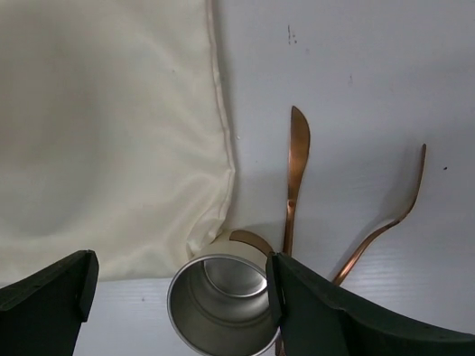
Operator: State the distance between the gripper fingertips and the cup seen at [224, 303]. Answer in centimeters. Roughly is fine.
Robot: About 16 centimeters straight-line.
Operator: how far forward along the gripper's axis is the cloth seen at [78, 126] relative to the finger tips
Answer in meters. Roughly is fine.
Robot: It's 0.18 meters.
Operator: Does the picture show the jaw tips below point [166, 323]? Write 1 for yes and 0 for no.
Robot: 0.
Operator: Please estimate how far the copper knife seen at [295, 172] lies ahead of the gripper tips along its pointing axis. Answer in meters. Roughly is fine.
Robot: Around 0.12 meters forward.
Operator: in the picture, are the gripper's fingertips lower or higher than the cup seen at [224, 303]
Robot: The gripper's fingertips are higher in the picture.
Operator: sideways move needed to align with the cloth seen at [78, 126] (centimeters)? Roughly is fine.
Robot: Close to 10 centimeters to the left.
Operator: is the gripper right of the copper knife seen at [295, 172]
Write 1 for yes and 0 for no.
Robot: 0
